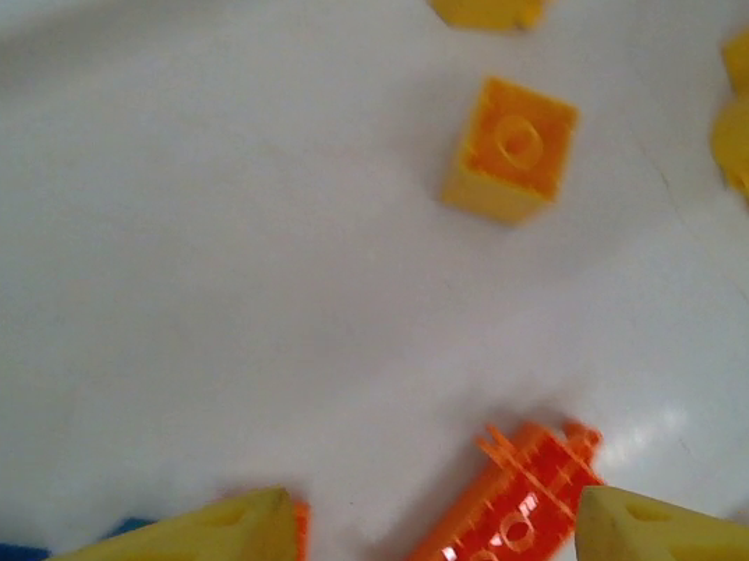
Prompt: Cropping away the half of the image with the yellow lego at pixel (507, 169), which half would be kept, left or right?
Response: left

Prompt: If the image is split into two equal columns numbered 0 and 1 from the right, which holds the yellow lego at pixel (507, 169), column 0 or column 1?
Response: column 0

